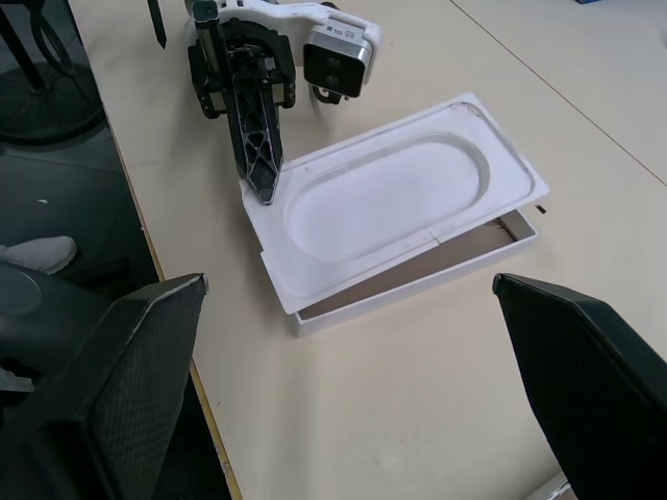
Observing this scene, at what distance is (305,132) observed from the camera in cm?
33.6

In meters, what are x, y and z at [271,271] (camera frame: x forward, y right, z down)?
(0.235, -0.033, 0.013)

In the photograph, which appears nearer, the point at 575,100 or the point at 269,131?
the point at 269,131

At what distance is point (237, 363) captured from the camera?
0.237 m

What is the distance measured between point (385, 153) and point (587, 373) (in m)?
0.218

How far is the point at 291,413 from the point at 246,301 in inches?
2.82

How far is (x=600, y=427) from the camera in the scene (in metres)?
0.065

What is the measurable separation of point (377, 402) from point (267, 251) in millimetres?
106

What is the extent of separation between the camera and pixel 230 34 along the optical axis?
0.242 m

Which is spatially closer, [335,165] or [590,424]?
[590,424]

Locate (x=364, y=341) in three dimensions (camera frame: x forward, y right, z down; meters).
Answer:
(0.244, 0.021, 0.055)

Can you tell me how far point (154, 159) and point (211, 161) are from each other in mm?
44

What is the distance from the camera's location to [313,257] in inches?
9.49

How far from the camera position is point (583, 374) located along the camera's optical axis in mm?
68

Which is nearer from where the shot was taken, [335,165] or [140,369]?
[140,369]

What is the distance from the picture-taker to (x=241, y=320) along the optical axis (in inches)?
9.81

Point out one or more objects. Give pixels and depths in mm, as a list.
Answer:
- white box (416, 283): 252 mm

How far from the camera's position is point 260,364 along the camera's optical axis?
237 mm
